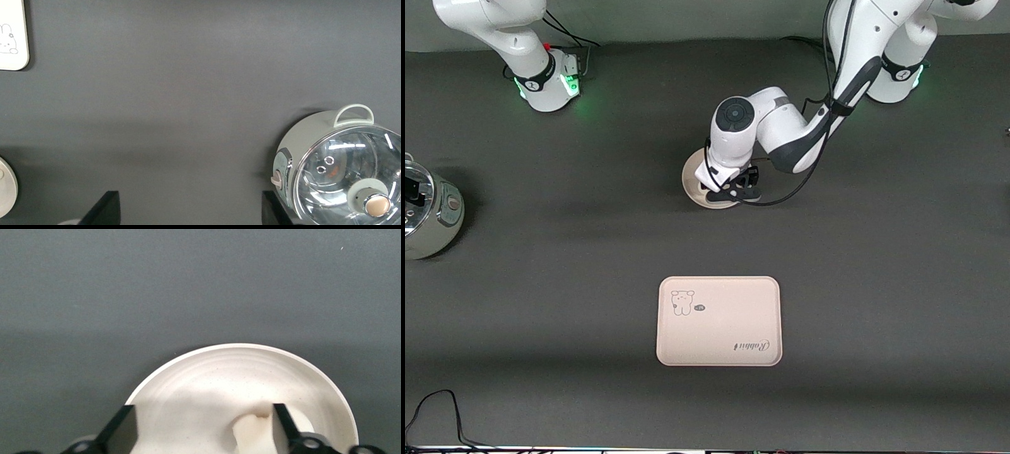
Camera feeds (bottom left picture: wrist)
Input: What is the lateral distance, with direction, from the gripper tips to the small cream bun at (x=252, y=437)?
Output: Right: 3 centimeters
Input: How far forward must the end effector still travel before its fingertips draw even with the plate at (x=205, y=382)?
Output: Approximately 5 centimeters
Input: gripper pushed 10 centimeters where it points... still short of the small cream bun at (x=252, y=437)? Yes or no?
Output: No
